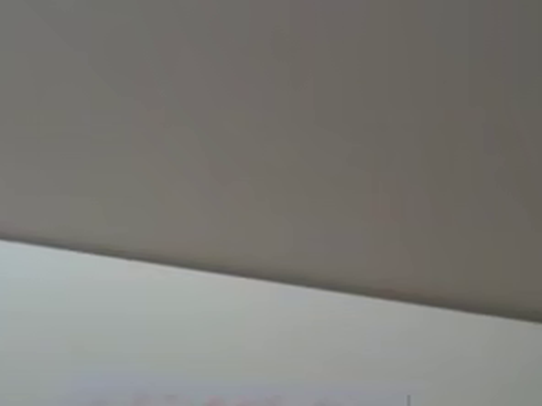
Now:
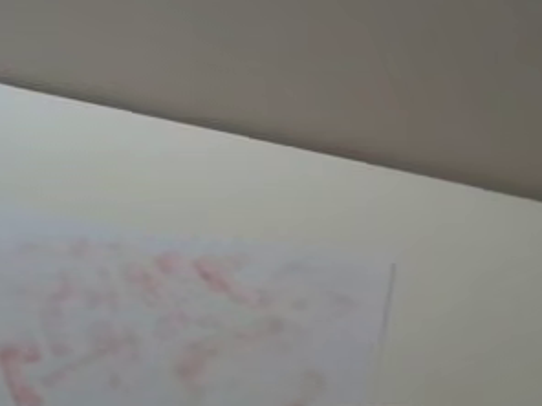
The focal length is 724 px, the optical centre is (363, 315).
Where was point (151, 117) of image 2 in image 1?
[183, 268]
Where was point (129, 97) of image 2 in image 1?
[163, 252]
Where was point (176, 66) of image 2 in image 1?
[205, 225]
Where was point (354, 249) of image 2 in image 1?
[373, 382]
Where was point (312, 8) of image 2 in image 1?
[321, 175]
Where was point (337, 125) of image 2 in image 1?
[348, 267]
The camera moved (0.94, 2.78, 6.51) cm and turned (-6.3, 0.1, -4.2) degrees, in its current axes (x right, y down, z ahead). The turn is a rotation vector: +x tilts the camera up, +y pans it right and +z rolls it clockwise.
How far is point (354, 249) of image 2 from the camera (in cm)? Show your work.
In image 1: (373, 382)
Lens distortion: small
Without the rotation = (373, 382) rotated by (6.3, -0.1, 4.2) degrees = (370, 303)
Shift in y = 303 - 249 = 54 px
Pixels from centre = 303 - 315 = -12 px
Depth = (focal length * move down - pixels from centre * move ahead) / shift = (724 * 2.78 - (-12) * 6.51) / 54 = (2012.72 - (-78.12)) / 54 = 2090.84 / 54 = 38.7 cm
